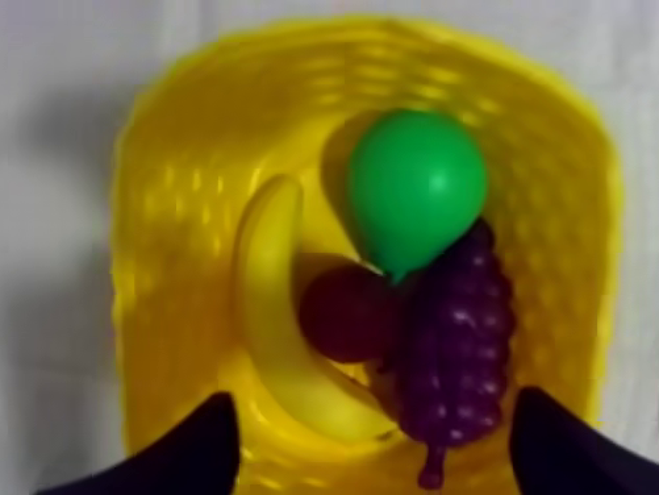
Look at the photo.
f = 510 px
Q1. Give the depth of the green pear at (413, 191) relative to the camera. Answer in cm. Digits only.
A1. 21.8

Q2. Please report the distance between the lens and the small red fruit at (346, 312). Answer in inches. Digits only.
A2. 9.5

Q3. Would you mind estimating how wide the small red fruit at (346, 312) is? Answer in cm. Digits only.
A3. 5.1

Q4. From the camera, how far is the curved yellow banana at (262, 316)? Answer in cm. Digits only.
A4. 25.1

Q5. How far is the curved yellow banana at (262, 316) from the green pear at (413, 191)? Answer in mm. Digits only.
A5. 99

